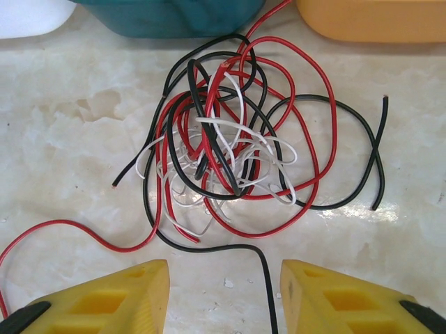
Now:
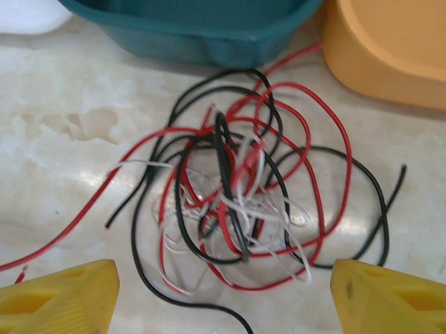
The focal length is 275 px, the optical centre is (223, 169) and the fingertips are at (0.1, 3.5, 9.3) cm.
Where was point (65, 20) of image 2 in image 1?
[66, 18]
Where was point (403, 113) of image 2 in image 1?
[384, 54]
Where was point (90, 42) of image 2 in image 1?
[90, 35]
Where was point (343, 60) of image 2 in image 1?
[313, 6]
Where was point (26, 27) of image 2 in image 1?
[35, 29]
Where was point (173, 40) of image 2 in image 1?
[154, 11]
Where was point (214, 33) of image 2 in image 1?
out of view
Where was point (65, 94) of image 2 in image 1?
[73, 83]
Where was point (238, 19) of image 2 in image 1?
out of view
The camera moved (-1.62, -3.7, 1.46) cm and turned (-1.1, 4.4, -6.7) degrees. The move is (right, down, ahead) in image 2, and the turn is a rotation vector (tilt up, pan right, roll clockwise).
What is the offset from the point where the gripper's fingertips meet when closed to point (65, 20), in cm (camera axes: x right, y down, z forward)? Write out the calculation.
Match in image 1: (66, 18)
Lens distortion: small
Corrected for the turn = (66, 18) rotated by (1.1, -4.4, 6.7) degrees = (55, -16)
Disparity in y = -16 - 20 = -36 px
Pixels from centre = -16 - 169 = -185 px
Depth = (focal length * move down - pixels from centre * move ahead) / disparity = (275 * (-3.7) - (-185) * 1.46) / (-36) = (-1017.5 - (-270.1)) / (-36) = -747.4 / (-36) = 20.8 cm
Right of the camera ≈ -12.1 cm
Down from the camera ≈ -11.5 cm
From the fingertips = (right, down, depth) - fingertips = (-12.1, -11.5, 20.8) - (0.1, 3.5, 9.3) = (-12.2, -15.0, 11.5) cm
Would closing now pinch that exact spot? no
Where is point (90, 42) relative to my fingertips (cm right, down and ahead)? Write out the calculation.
Match in image 1: (90, 35)
Lens distortion: small
Corrected for the turn = (90, 35) rotated by (1.1, -4.4, 6.7) degrees = (79, 6)
Disparity in y = 6 - 42 = -36 px
Pixels from centre = 6 - 169 = -163 px
Depth = (focal length * move down - pixels from centre * move ahead) / disparity = (275 * (-3.7) - (-163) * 1.46) / (-36) = (-1017.5 - (-237.98)) / (-36) = -779.52 / (-36) = 21.7 cm
Right of the camera ≈ -10.6 cm
Down from the camera ≈ -10.2 cm
From the fingertips = (right, down, depth) - fingertips = (-10.6, -10.2, 21.7) - (0.1, 3.5, 9.3) = (-10.7, -13.7, 12.4) cm
Would closing now pinch that exact spot? no
